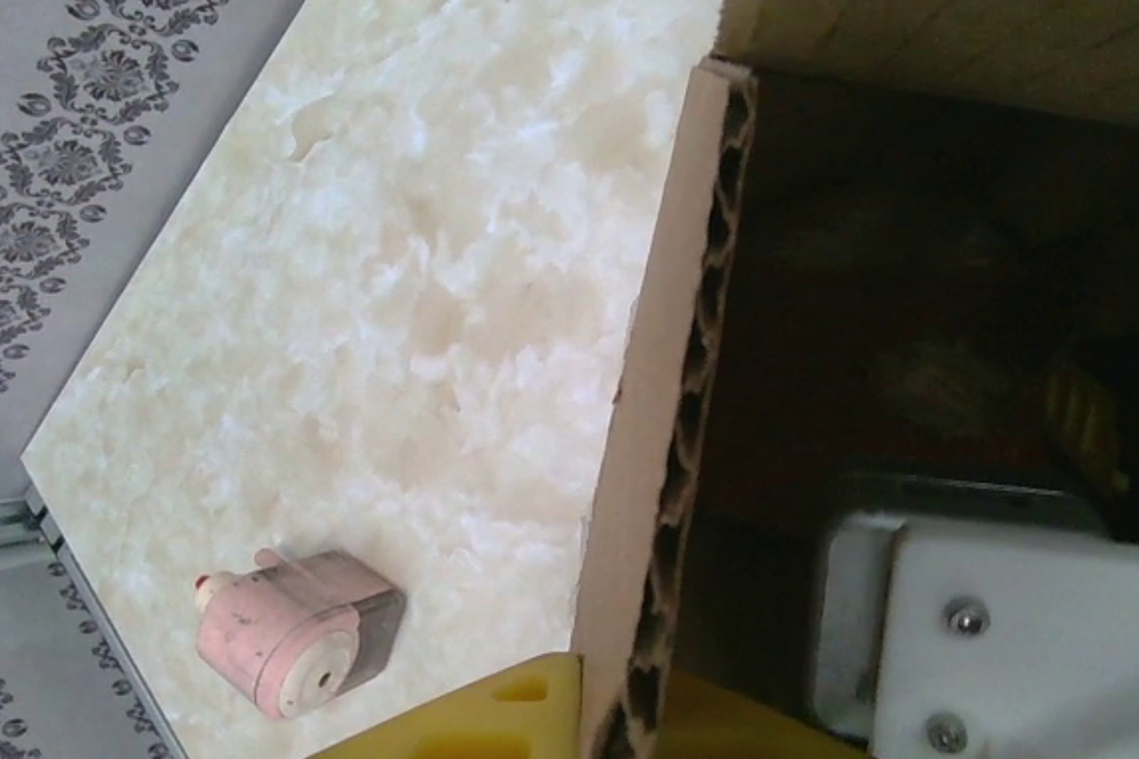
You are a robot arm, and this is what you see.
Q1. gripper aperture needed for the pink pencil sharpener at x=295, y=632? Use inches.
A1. 3.9

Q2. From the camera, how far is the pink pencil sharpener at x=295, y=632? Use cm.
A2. 37.2

